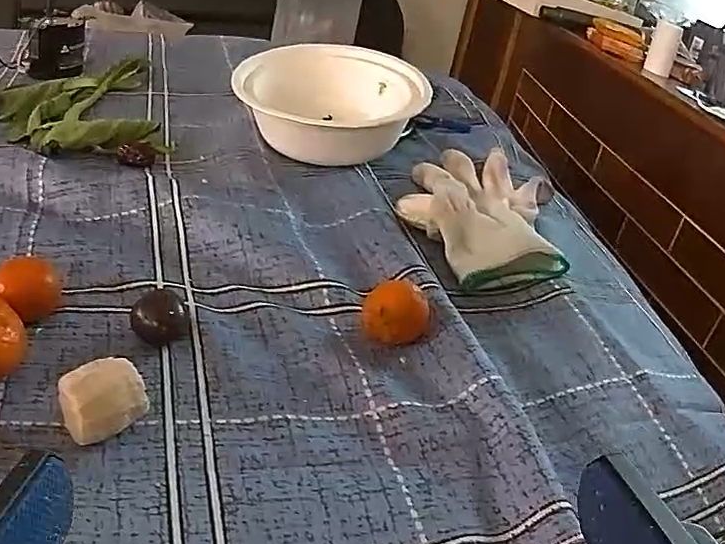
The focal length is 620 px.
With x increasing rightward in the image, would sorting the list [the white glove, the dark plum] by ascending x leave it unchanged? Answer in JSON.
Answer: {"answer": "no"}
A gripper sweeps horizontally across the image from the left edge to the right edge. Which does it pass first, the pale chunk or the lone orange at (x=395, y=312)? Answer in JSON.
Answer: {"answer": "the pale chunk"}
A person stands across from the camera looking straight at it. To that person, is the dark plum on the left or right side of the white glove? Answer in JSON.
Answer: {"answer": "right"}
Suppose a cable pulls the pale chunk and the white glove toward the lens at the same speed. Does the white glove arrive first? Answer in JSON.
Answer: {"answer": "no"}
If a depth map placed the white glove at the distance where the pale chunk really is, would the mapped distance for the white glove be too low or too high? Answer in JSON.
Answer: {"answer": "too low"}
If you cropped inward from the right edge of this photo, which would be cut off first, the pale chunk or the lone orange at (x=395, y=312)? Answer in JSON.
Answer: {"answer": "the lone orange"}
